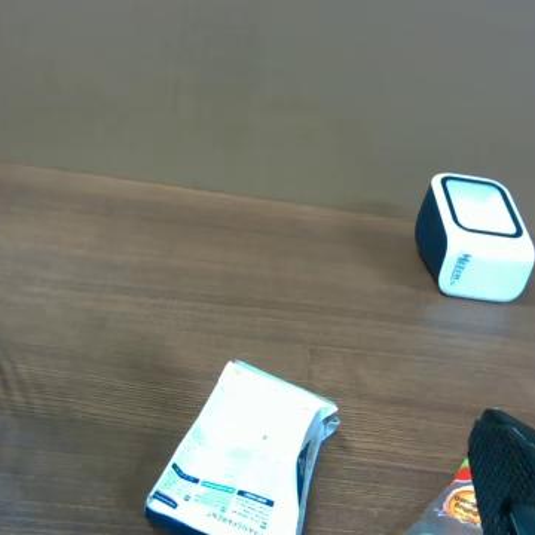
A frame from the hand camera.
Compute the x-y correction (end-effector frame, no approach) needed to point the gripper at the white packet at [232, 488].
Right: 0.2 inches, then down: 5.5 inches
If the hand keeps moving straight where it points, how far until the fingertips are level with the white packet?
4.1 inches
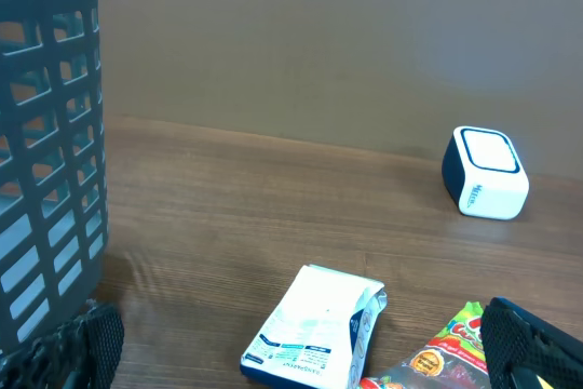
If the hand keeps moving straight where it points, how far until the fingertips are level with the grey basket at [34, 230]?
3.7 inches
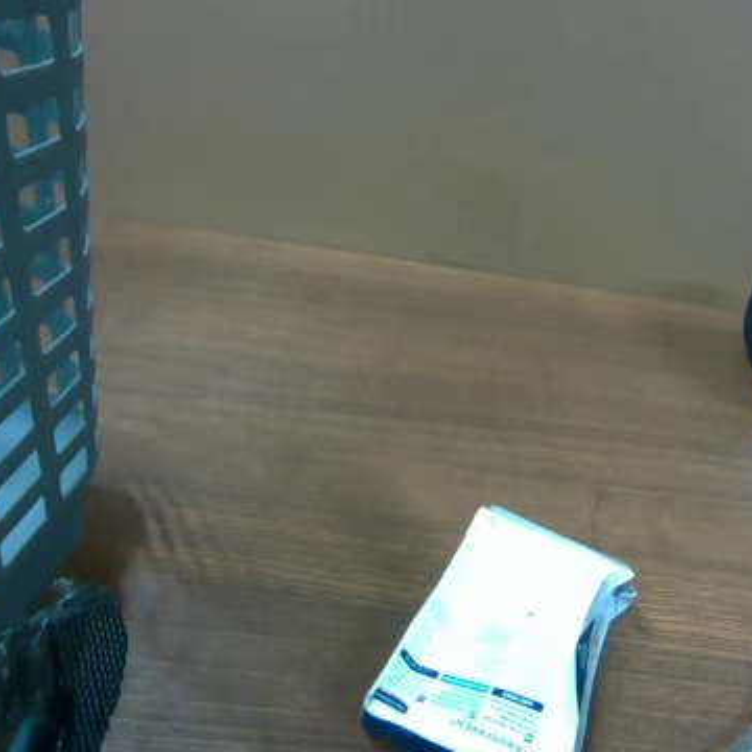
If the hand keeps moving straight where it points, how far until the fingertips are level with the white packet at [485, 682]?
4.1 inches
